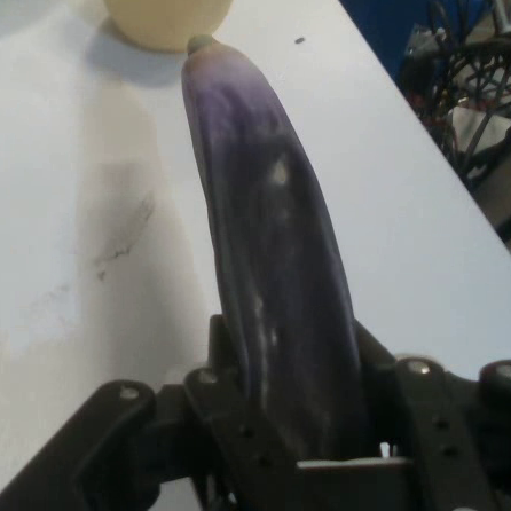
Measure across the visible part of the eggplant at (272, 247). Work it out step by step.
Actual size ~ 2.8 cm
Opposite edges: (216, 258), (333, 237)
Size in the image = sqrt((333 - 216)**2 + (258 - 237)**2) = 119 px
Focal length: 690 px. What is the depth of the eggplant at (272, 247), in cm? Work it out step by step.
Depth = focal length * actual size / size in the image = 690 * 2.8 / 119 = 16.2 cm
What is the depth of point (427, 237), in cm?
32.5
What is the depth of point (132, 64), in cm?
34.0
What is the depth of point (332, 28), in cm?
40.6
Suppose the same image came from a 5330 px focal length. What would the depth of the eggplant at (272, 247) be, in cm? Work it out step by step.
Depth = focal length * actual size / size in the image = 5330 * 2.8 / 119 = 125.4 cm
